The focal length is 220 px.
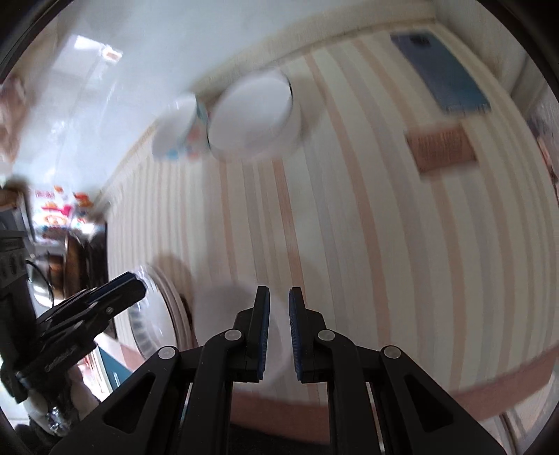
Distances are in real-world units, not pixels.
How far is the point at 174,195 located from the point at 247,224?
0.176 m

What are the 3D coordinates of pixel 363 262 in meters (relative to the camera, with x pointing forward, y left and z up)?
(0.185, -0.077, -0.023)

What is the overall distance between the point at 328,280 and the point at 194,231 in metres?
0.206

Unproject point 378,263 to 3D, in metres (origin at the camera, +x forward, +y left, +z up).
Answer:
(0.178, -0.089, -0.024)

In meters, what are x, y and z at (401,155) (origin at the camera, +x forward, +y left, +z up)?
(0.171, -0.116, 0.076)

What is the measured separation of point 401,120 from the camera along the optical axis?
6.71 inches

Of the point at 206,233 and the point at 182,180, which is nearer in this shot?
the point at 206,233

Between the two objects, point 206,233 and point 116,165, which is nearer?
point 206,233

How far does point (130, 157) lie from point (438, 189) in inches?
22.77

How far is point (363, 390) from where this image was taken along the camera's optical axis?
47 millimetres

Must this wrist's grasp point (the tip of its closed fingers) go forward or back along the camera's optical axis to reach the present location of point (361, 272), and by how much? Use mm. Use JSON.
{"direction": "forward", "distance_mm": 56}

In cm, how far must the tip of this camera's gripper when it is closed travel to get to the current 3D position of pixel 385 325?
11.2

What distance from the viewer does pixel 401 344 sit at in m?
0.158

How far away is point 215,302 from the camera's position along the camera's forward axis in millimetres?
271

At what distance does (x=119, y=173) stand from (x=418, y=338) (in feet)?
2.216

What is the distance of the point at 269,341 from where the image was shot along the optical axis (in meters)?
0.225

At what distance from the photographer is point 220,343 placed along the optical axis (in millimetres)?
69

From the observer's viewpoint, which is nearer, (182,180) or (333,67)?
(333,67)

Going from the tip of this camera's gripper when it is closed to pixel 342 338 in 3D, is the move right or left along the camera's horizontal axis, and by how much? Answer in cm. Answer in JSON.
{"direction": "right", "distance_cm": 2.3}

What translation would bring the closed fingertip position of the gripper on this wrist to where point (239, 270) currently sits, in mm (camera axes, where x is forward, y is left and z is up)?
(125, 48, -4)

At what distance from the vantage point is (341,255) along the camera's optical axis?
0.196 m

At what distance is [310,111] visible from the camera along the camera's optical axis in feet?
0.729

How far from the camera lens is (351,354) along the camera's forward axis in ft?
0.206

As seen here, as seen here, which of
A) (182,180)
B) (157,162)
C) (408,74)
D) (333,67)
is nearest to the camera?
(408,74)

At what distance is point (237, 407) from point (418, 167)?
373 millimetres

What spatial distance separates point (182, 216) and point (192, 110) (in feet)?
0.538

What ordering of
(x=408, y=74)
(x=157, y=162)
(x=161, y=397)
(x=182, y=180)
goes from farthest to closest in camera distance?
(x=157, y=162) → (x=182, y=180) → (x=408, y=74) → (x=161, y=397)
